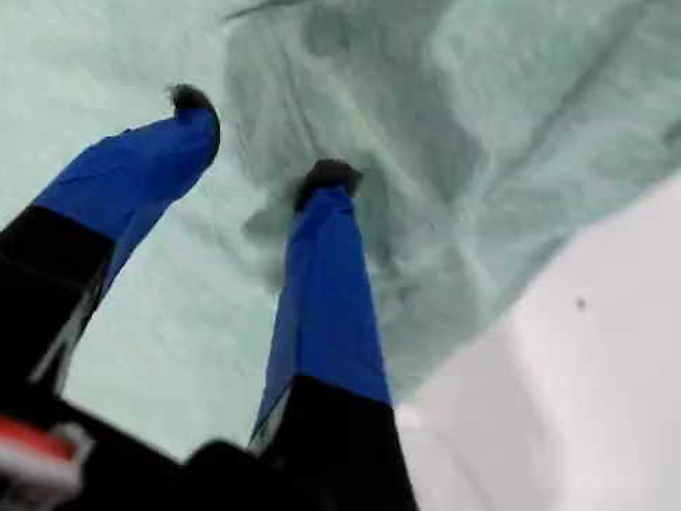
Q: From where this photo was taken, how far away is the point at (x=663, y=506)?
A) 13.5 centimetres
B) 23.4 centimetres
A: B
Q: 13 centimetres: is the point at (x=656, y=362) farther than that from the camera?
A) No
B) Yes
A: B
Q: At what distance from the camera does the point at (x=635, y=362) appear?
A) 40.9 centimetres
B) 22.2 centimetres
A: B
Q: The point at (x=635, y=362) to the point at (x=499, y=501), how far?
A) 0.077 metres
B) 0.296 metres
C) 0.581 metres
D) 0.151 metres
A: A
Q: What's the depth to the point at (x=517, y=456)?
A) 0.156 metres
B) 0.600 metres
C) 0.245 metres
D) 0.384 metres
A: C
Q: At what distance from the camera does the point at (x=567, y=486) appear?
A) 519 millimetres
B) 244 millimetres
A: B
